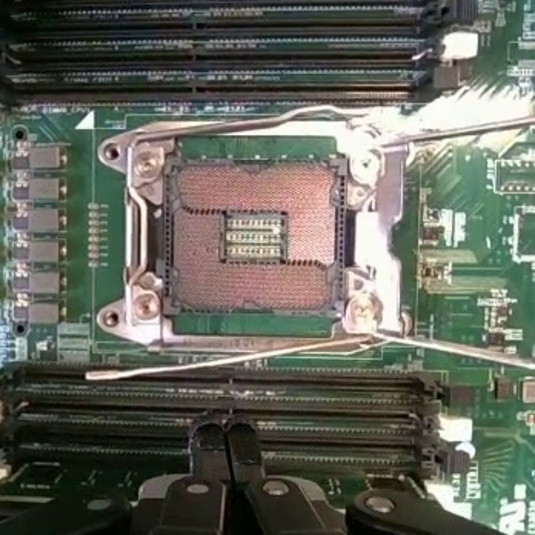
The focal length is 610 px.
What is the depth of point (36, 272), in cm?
19.9
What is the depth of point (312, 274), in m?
0.196
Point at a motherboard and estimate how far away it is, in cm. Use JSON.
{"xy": [49, 169], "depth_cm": 20.2}
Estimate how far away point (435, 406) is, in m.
0.190
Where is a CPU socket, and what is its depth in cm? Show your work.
Location: (262, 223)
Edge pixels: (126, 235), (389, 235)
Apparent span = 389 − 126 = 263 px
Physical span ≈ 8.3 cm
Depth = focal length × physical span / apparent span = 610 × 8.3 / 263 = 19.3 cm
